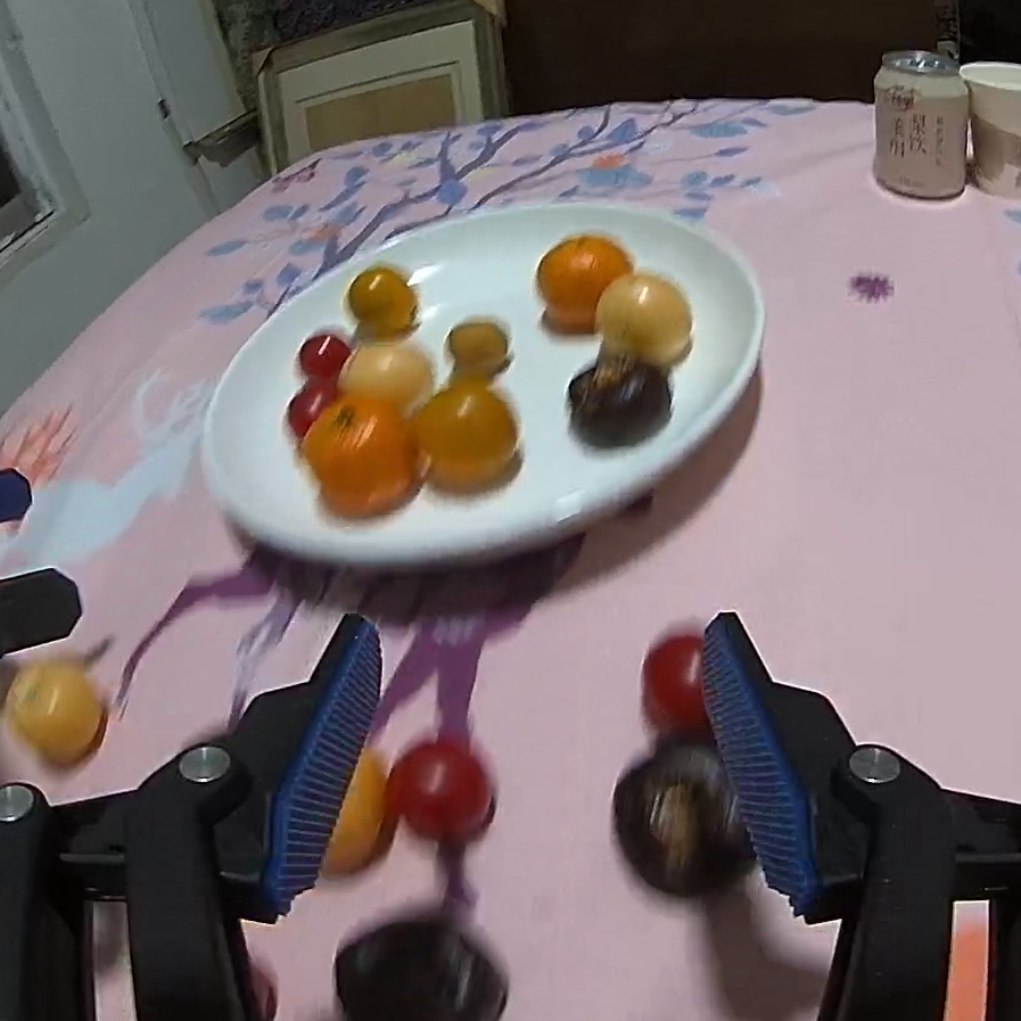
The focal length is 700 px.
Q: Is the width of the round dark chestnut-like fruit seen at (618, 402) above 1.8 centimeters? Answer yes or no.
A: yes
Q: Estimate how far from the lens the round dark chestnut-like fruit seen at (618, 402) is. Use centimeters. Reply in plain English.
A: The camera is 25.9 centimeters from the round dark chestnut-like fruit seen at (618, 402).
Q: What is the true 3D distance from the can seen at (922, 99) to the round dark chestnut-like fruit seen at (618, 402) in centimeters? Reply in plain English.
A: Straight line: 30.2 centimeters.
